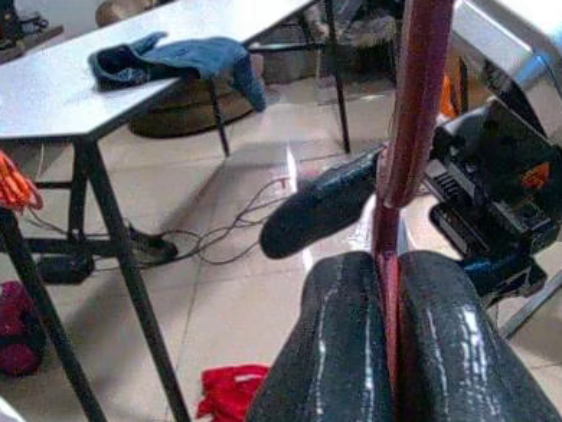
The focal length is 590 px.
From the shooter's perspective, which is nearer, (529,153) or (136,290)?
(529,153)

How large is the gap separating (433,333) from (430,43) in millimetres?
35

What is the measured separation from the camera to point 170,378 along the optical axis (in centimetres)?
106.7

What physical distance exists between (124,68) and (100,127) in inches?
8.13

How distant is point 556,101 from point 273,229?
0.348 ft

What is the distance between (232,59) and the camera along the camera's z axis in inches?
45.25

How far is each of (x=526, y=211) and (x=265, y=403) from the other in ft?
0.545

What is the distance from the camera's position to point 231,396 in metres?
1.129

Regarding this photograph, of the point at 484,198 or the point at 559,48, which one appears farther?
the point at 484,198

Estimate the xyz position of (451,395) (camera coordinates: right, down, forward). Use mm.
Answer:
(18, 20, 61)

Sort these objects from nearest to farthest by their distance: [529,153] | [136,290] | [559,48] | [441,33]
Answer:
[441,33], [559,48], [529,153], [136,290]

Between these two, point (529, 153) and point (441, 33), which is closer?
point (441, 33)

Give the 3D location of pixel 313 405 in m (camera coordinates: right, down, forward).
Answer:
(0.003, 0.020, 0.061)

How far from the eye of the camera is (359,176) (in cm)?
21.6

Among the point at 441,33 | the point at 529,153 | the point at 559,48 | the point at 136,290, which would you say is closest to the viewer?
the point at 441,33

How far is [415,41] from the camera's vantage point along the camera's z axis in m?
0.069

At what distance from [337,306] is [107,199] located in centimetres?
93.1

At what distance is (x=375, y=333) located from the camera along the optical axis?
0.071 m

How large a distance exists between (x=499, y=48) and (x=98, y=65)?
97.9 centimetres

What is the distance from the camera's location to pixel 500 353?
0.066m

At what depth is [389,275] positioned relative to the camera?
89 mm

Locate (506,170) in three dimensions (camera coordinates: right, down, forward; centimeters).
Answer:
(8.3, -1.5, 20.9)

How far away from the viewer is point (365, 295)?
0.078m
